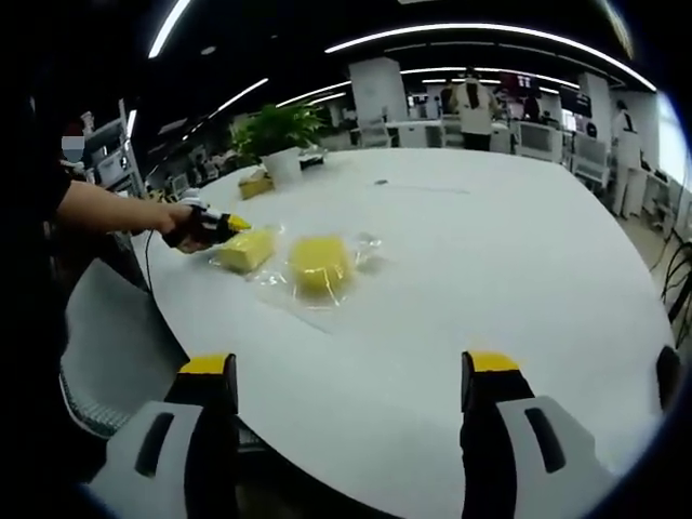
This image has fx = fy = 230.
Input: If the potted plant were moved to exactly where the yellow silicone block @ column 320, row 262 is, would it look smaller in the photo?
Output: no
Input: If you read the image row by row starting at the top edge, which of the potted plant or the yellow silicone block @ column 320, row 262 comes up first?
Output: the potted plant
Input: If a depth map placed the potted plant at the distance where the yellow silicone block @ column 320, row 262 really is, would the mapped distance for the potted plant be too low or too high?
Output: too low
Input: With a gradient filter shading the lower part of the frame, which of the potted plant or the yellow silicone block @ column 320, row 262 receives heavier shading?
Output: the yellow silicone block
